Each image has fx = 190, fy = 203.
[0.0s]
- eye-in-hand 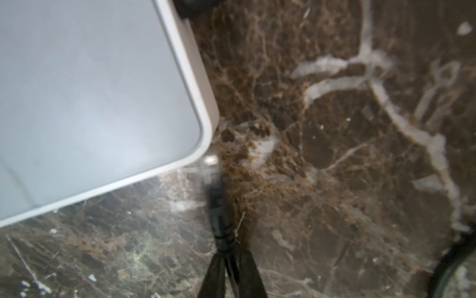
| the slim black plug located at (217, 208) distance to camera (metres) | 0.087 |
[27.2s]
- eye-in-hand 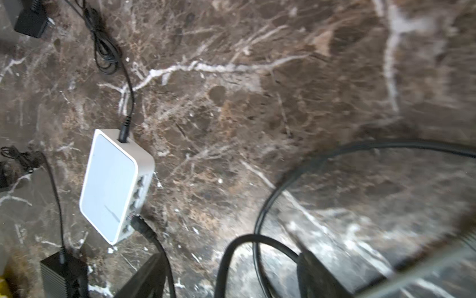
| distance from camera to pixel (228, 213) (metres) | 0.170 |
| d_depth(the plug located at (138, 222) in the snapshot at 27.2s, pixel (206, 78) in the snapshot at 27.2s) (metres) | 0.031 |
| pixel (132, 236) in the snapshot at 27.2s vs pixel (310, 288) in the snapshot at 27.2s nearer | pixel (310, 288) in the snapshot at 27.2s |
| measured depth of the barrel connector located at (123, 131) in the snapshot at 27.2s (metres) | 0.197 |
